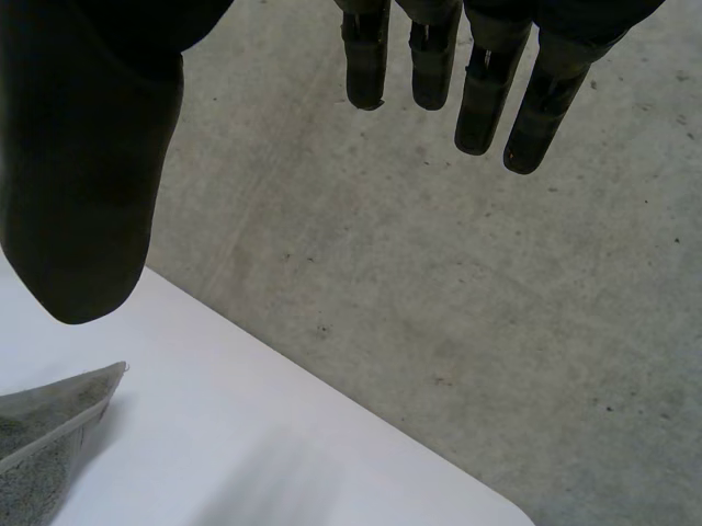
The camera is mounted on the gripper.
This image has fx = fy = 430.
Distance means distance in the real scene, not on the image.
| dist pixel (385, 264) to pixel (552, 239) | 24.6 cm |
| pixel (217, 272) z distance from camera | 74.0 cm |
| sensor-to-pixel (385, 264) distance | 67.9 cm |
| pixel (552, 239) camera depth | 62.4 cm |
| pixel (369, 412)/pixel (641, 309) farther from lens | pixel (369, 412) |
| estimated depth of pixel (655, 158) | 58.5 cm |
